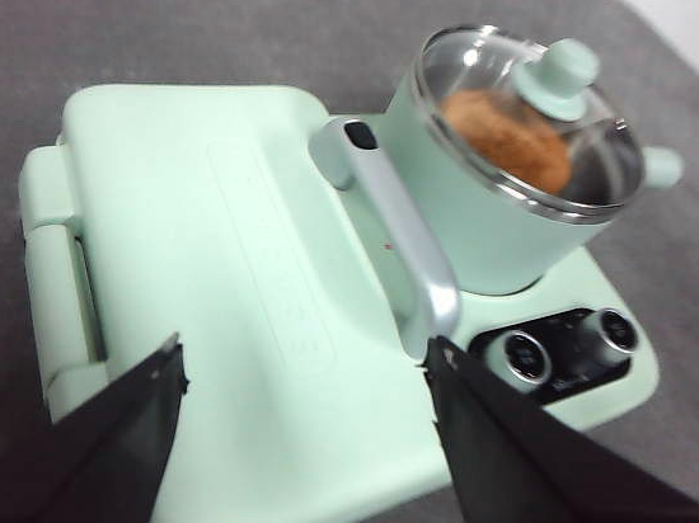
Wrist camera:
Prompt: To aim at the mint-green knob, where should the TCP go, across and up or down? Answer in cm. No need to be exact.
Response: 14 centimeters to the right; 3 centimeters up.

Prompt: my fingertips and the lid, less than 48 centimeters apart?
Response: Yes.

Prompt: How far is it, along the gripper's heading, from the fingertips to the mint-green knob? Answer in cm. No need to be exact.
Response: 23 centimeters.

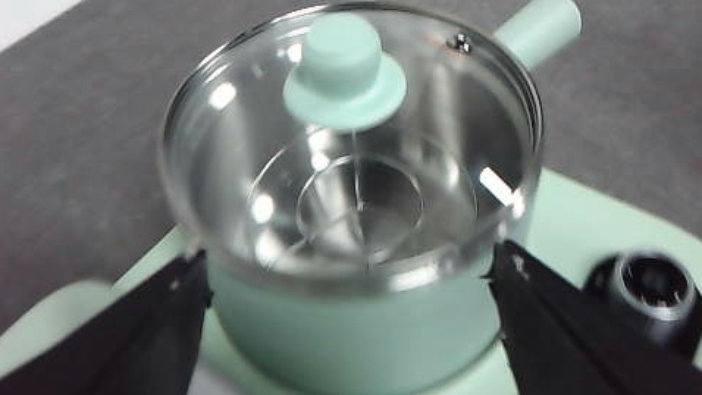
Prompt: my fingertips and the mint-green knob at <347, 85>, less than 9.4 centimeters apart?
Response: No.

Prompt: How far is it, along the gripper's heading, from the fingertips to the lid at <320, 184>? Answer in cm. No need to be exact.
Response: 20 centimeters.

